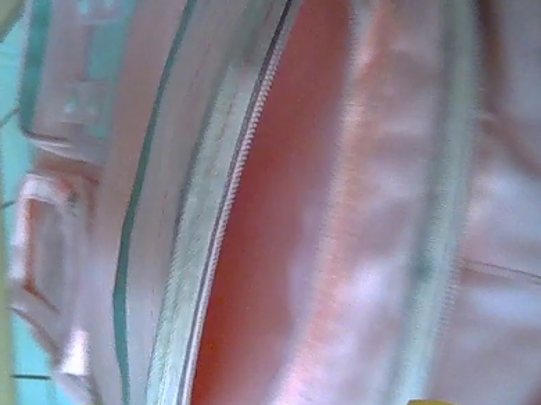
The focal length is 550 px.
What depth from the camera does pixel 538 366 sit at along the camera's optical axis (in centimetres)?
15.5

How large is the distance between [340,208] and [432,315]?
4.4cm

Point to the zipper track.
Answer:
(214,171)

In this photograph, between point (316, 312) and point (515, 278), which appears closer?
point (515, 278)

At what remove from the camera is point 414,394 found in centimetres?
17.2

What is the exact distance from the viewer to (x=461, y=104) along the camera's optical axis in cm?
16.4

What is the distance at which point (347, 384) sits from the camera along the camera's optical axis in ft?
0.600

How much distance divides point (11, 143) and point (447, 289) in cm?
58.5

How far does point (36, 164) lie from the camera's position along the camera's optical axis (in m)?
0.375

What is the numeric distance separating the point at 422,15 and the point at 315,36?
1.40 inches

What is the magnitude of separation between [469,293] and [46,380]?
504 millimetres

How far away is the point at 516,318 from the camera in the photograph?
15.8 cm

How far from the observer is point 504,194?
0.162 m

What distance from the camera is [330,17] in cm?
18.7

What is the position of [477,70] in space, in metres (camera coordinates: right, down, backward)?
(0.060, -0.039, -0.165)

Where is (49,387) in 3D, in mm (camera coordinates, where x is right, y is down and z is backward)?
(-228, 191, -542)
